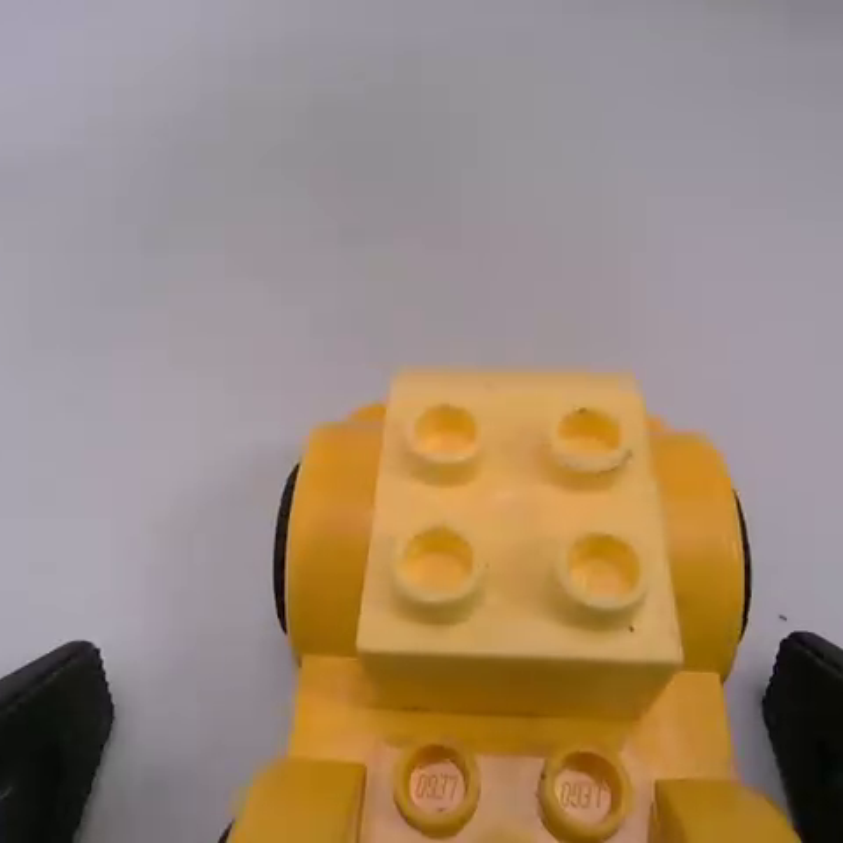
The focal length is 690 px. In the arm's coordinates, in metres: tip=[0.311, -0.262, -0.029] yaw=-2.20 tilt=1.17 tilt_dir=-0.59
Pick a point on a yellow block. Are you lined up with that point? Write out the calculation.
Yellow block: pixel (520, 598)
Spot straight below the gripper: (440, 676)
Gap right in the image ≈ 0.010 m
Gap up in the image ≈ -0.002 m
Image right, in the arm's axes = (cos(yaw), sin(yaw)) = (cos(-2.20), sin(-2.20)) = (-0.589, -0.808)
Image up, in the arm's axes = (-sin(yaw), cos(yaw)) = (0.808, -0.589)
Move = gap right × image right + gap up × image up = 0.010 × (-0.589, -0.808) + (-0.002) × (0.808, -0.589) = (-0.008, -0.007) m
Goal = tip + move = (0.311, -0.262) + (-0.008, -0.007) = (0.303, -0.269) m
Length of the move = √((-0.008)² + (-0.007)²) = 0.011 m
Lined up (within 0.02 m)? 0.011 < 0.02, so yes
